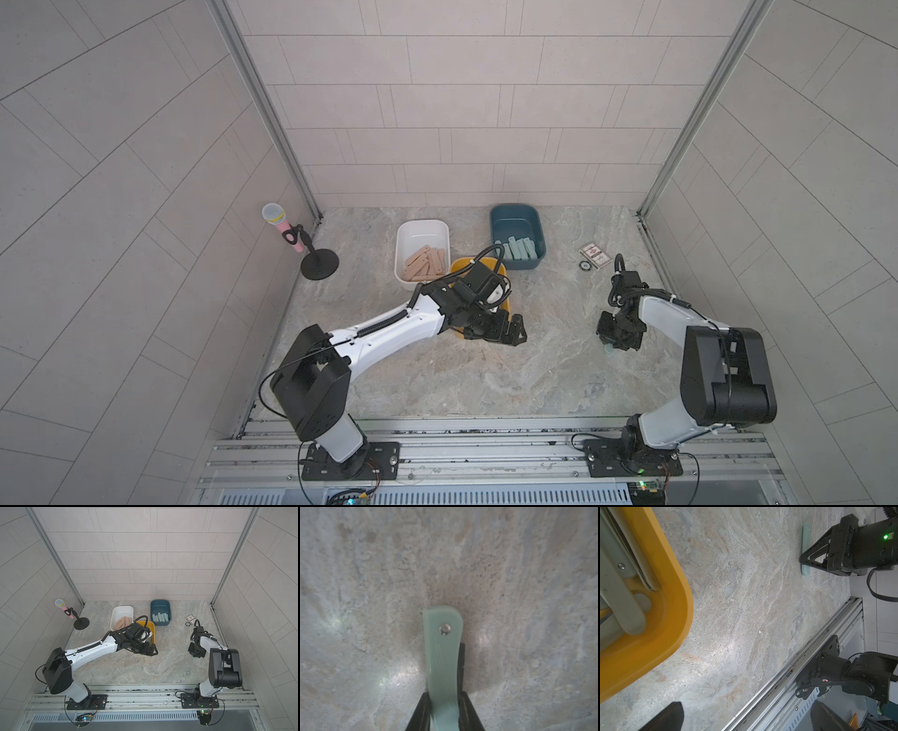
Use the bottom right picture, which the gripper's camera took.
Lining the jaws up with the green light at (885, 536) requires a translation of 194 millimetres to the right and 107 millimetres up.
Moving straight along its axis, the tool tip reaches the level of the green light at (885, 536) after 167 millimetres.
